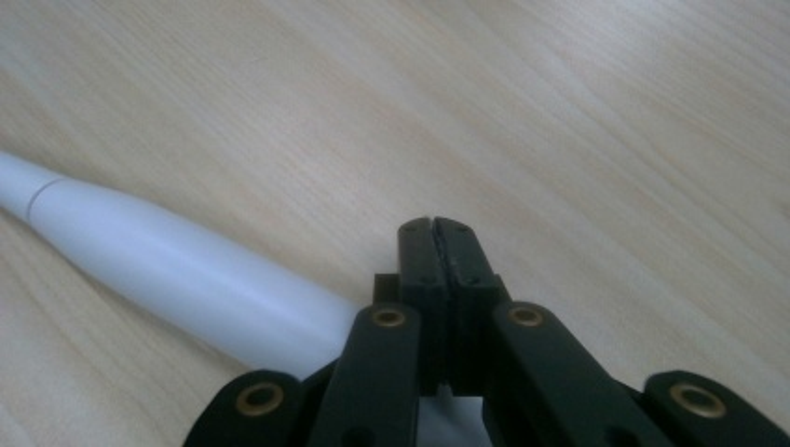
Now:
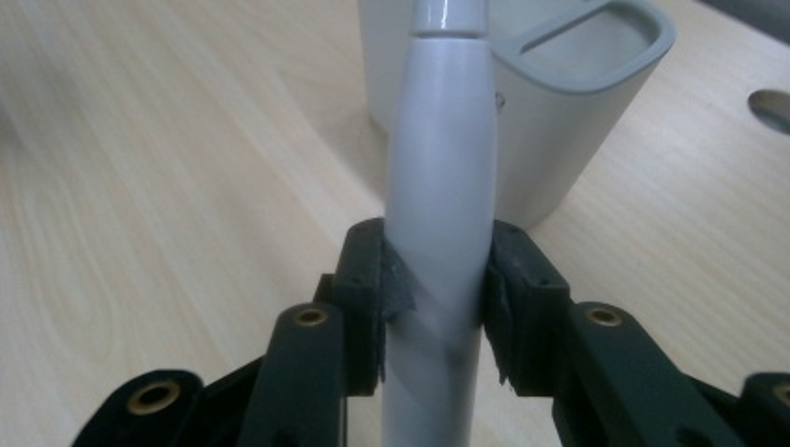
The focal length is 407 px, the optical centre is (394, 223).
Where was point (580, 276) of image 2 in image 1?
out of view
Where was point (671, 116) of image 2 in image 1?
out of view
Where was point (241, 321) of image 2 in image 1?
[48, 50]
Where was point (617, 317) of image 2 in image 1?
on the gripper
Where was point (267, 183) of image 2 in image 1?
out of view
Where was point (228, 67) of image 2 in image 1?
out of view
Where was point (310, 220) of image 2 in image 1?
out of view
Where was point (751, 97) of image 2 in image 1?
out of view
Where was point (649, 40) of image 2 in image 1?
out of view
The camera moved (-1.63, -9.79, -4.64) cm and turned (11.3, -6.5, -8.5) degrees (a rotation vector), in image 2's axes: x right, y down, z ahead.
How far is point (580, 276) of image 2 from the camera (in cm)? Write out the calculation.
In image 1: out of view, so can't triangulate
Depth by eye ≈ 22.8 cm
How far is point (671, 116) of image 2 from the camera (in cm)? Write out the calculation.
In image 1: out of view, so can't triangulate
Depth by eye ≈ 29.4 cm
